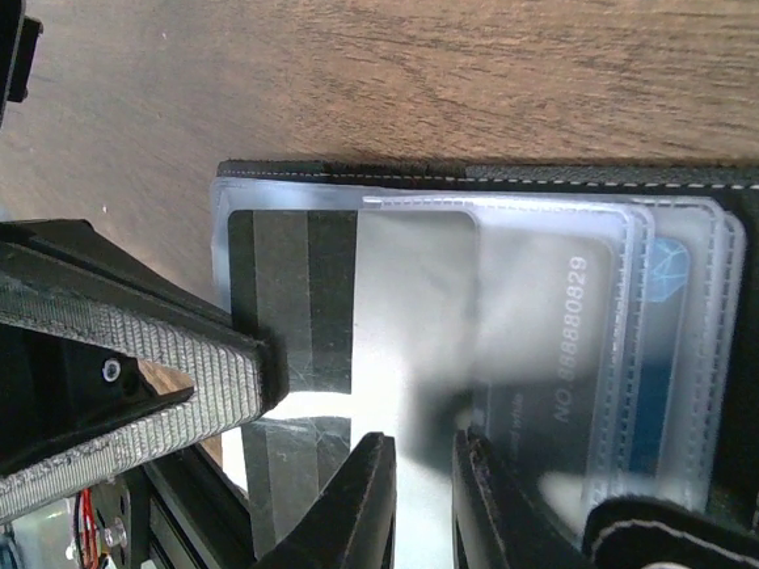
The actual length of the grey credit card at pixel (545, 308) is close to 4 centimeters.
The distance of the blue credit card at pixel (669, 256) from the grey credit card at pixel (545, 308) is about 2 centimeters.
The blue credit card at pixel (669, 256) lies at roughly 7 centimeters from the camera.
